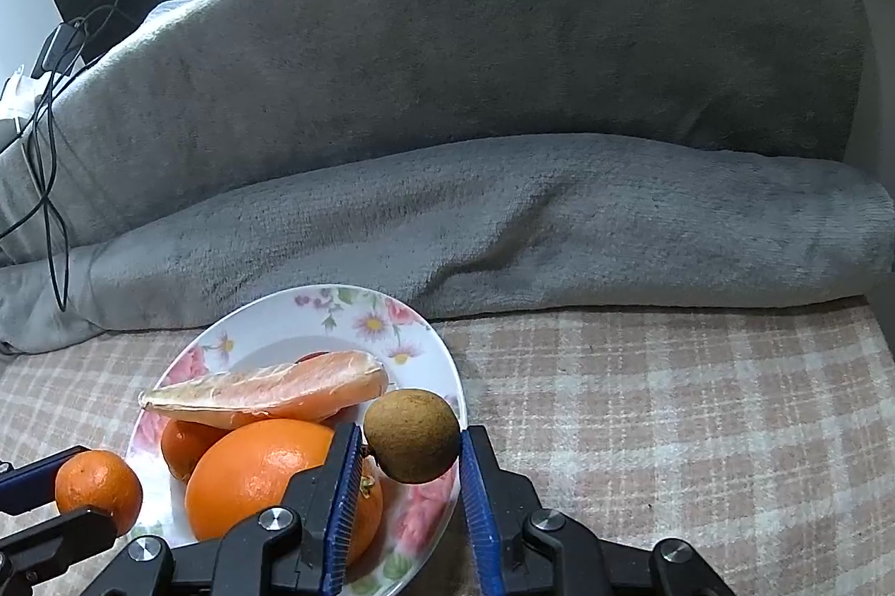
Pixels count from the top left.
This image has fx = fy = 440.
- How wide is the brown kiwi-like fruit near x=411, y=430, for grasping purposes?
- I'd say 2.5 centimeters.
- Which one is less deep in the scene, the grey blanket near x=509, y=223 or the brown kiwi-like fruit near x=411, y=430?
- The brown kiwi-like fruit is nearer.
